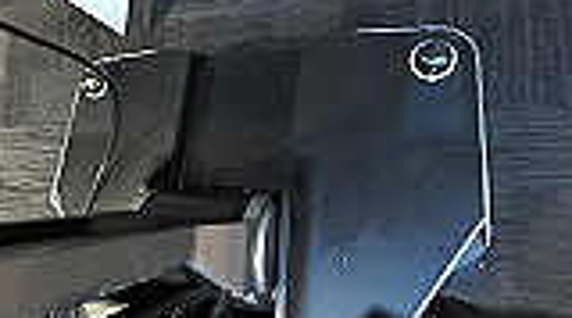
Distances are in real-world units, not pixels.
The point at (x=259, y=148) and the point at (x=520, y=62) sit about 57.2 cm from each other.
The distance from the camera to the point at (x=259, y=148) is 48.3 cm.
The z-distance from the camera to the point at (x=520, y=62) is 64.4 cm.
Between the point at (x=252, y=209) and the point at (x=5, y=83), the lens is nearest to the point at (x=252, y=209).
